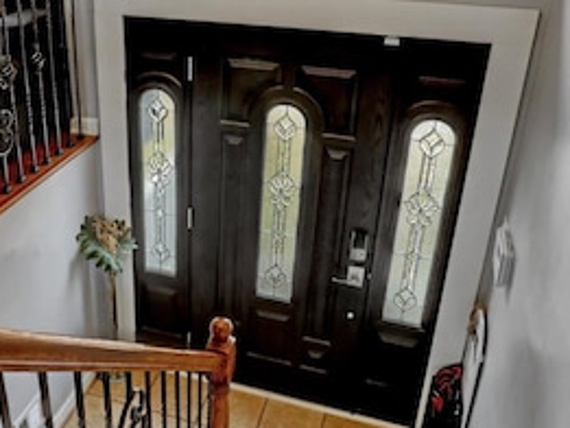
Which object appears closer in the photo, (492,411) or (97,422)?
(492,411)

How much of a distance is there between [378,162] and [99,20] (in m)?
1.51

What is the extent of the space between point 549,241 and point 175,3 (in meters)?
1.81

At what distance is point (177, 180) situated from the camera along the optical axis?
130 inches

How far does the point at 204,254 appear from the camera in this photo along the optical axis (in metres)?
3.48

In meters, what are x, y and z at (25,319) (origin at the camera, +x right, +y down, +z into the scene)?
(-1.25, 0.51, 2.92)

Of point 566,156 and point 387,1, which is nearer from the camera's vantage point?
point 566,156

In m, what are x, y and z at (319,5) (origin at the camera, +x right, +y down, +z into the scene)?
(0.14, -0.91, 2.70)

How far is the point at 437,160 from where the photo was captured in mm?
3029

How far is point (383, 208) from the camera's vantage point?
10.4ft

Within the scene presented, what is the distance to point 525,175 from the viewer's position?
2.61 meters

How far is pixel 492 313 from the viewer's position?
112 inches

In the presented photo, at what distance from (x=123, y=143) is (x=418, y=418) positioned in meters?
2.16

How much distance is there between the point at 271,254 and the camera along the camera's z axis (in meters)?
3.44

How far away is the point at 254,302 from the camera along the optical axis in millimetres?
3558

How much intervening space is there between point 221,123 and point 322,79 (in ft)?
1.77

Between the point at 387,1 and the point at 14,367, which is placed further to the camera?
the point at 387,1

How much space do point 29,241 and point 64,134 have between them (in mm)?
625

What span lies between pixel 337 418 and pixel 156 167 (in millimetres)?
1722

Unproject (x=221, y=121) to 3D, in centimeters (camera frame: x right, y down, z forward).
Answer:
(-33, -47, 309)

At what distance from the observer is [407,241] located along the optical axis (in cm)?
324

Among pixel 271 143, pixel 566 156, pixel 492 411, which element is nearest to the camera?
pixel 566 156

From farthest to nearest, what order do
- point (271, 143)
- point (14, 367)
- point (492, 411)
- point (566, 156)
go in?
point (271, 143) → point (492, 411) → point (566, 156) → point (14, 367)
